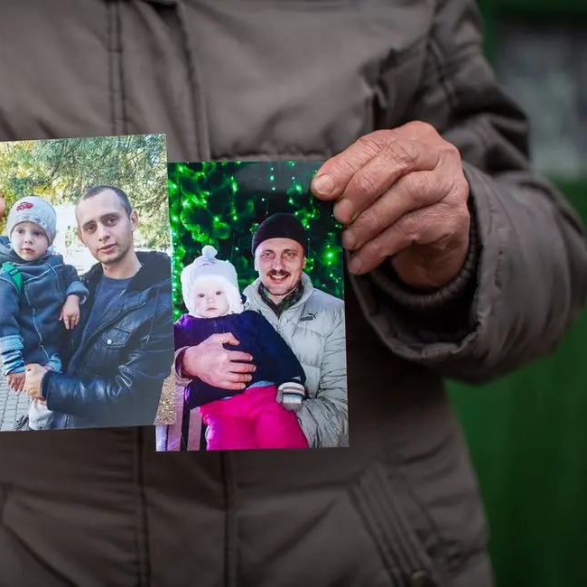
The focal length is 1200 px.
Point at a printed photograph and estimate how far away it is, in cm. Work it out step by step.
Location: (76, 286)
Edges: (73, 427), (79, 140)
Size in the image = √((79 − 73)² + (427 − 140)²) = 287 px
Real size ≈ 14.8 cm
Distance from the camera = focal length × real size ÷ size in the image = 1200 × 14.8 ÷ 287 = 61.9 cm
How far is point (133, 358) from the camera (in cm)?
61.6
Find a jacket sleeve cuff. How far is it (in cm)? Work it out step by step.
Location: (432, 310)
Edges: (392, 349), (491, 194)
Size in the image = √((491 − 392)² + (349 − 194)²) = 184 px
Real size ≈ 10.3 cm
Distance from the camera = focal length × real size ÷ size in the image = 1200 × 10.3 ÷ 184 = 67.2 cm
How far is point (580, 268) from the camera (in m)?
0.73
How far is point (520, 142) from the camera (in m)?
0.76
